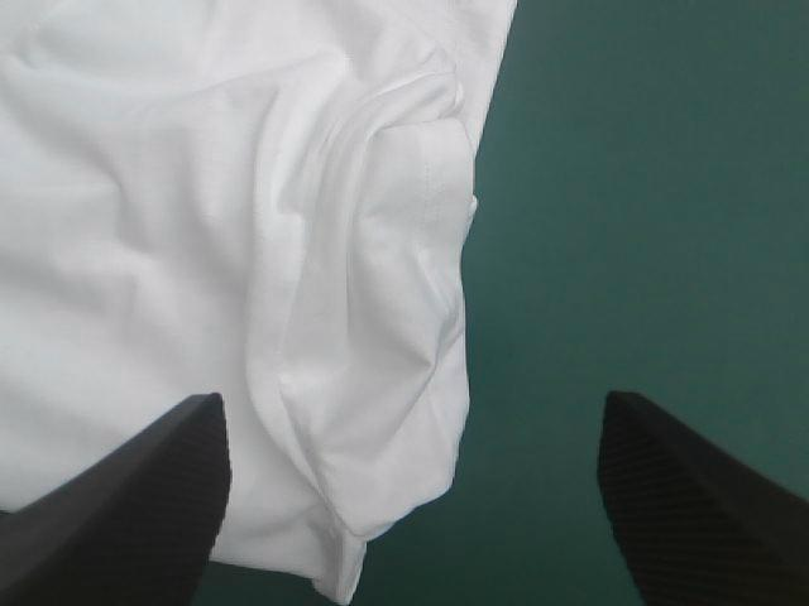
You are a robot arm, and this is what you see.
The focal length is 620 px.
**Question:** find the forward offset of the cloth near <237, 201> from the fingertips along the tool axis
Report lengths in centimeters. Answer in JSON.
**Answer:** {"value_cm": 15.7}

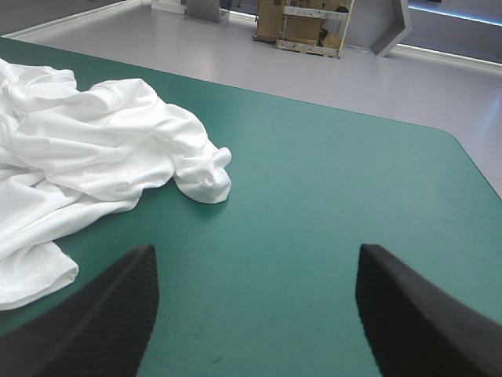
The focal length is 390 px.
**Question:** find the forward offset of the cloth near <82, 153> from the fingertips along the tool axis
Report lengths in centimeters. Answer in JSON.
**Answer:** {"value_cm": 23.9}

